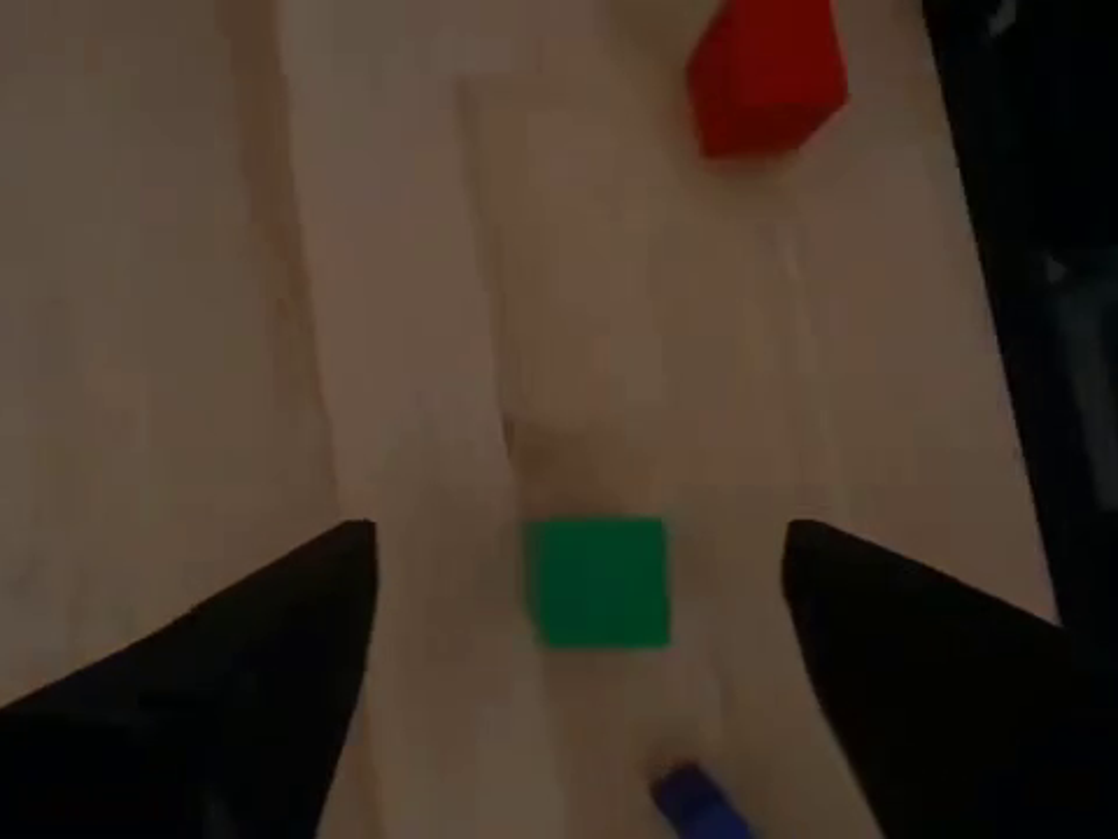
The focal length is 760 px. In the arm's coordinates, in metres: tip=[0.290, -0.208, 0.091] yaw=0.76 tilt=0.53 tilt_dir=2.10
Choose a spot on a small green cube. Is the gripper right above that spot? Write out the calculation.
Small green cube: pixel (599, 579)
Going straight down, the gripper lands at: (523, 557)
Gap right in the picture ≈ 0.017 m
Gap up in the picture ≈ -0.005 m
Picture right, in the arm's axes = (cos(yaw), sin(yaw)) = (cos(0.76), sin(0.76)) = (0.725, 0.689)
Picture up, in the arm's axes = (-sin(yaw), cos(yaw)) = (-0.689, 0.725)
Move = gap right * picture right + gap up * picture up = 0.017 * (0.725, 0.689) + (-0.005) * (-0.689, 0.725) = (0.016, 0.008) m
Target = tip + move = (0.290, -0.208) + (0.016, 0.008) = (0.306, -0.200) m
Distance to move = sqrt(0.016^2 + 0.008^2) = 0.018 m
Lined up (within 0.02 m)? 0.018 < 0.02, so yes
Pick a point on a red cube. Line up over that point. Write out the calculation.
Red cube: pixel (765, 75)
Going straight down, the gripper lands at: (523, 557)
Gap right in the picture ≈ 0.061 m
Gap up in the picture ≈ 0.120 m
Picture right, in the arm's axes = (cos(yaw), sin(yaw)) = (cos(0.76), sin(0.76)) = (0.725, 0.689)
Picture up, in the arm's axes = (-sin(yaw), cos(yaw)) = (-0.689, 0.725)
Move = gap right * picture right + gap up * picture up = 0.061 * (0.725, 0.689) + 0.120 * (-0.689, 0.725) = (-0.038, 0.129) m
Target = tip + move = (0.290, -0.208) + (-0.038, 0.129) = (0.252, -0.079) m
Distance to move = sqrt((-0.038)^2 + 0.129^2) = 0.134 m
Lined up to begin with (within 0.02 m)? 0.134 >= 0.02, so no
